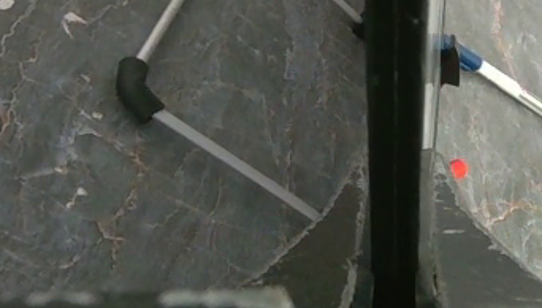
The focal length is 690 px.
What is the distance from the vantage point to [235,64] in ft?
1.063

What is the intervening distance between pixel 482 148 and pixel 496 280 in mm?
371

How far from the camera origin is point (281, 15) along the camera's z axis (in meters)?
0.364

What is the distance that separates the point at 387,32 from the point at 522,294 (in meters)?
0.033

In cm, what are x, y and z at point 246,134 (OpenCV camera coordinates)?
(-0.9, -0.9, 30.8)

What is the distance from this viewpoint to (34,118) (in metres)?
0.250

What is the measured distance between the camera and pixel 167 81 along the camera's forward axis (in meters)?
0.294

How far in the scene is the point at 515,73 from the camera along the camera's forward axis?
525 mm

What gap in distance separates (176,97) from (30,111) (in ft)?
0.198

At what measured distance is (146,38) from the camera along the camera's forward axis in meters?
0.297

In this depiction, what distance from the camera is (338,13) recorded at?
0.399 m

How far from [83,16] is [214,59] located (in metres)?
0.060

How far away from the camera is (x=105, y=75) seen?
27.6cm

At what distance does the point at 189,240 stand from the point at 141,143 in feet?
0.133

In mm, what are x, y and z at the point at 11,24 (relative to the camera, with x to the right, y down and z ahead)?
(-90, -47, 261)

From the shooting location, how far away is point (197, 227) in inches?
10.62

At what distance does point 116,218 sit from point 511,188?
0.272 m

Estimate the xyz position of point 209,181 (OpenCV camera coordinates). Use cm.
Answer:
(-2.3, 1.0, 28.4)
